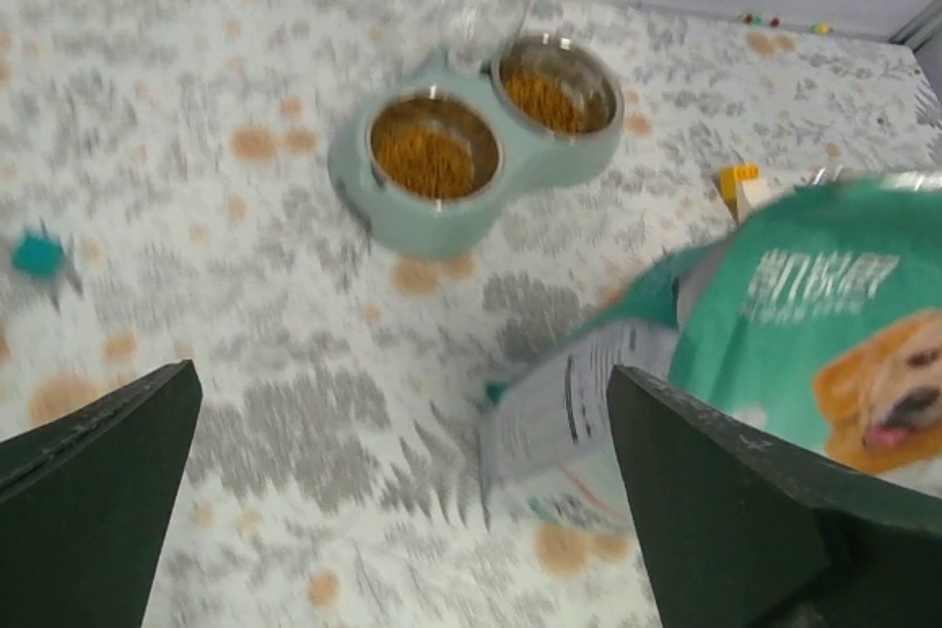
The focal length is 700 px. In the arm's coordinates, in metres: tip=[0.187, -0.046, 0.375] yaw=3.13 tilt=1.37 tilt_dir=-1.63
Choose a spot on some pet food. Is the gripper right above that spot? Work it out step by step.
Pet food: pixel (879, 322)
Going straight down, the gripper lands at: (283, 560)
Gap right in the picture ≈ 0.227 m
Gap up in the picture ≈ 0.071 m
Picture right, in the arm's axes = (cos(yaw), sin(yaw)) = (cos(3.13), sin(3.13)) = (-1.000, 0.012)
Picture up, in the arm's axes = (-sin(yaw), cos(yaw)) = (-0.012, -1.000)
Move = gap right × picture right + gap up × picture up = 0.227 × (-1.000, 0.012) + 0.071 × (-0.012, -1.000) = (-0.228, -0.068) m
Target = tip + move = (0.187, -0.046) + (-0.228, -0.068) = (-0.041, -0.114) m
Length of the move = √((-0.228)² + (-0.068)²) = 0.238 m
Lined up (within 0.02 m)? 0.238 ≥ 0.02, so no
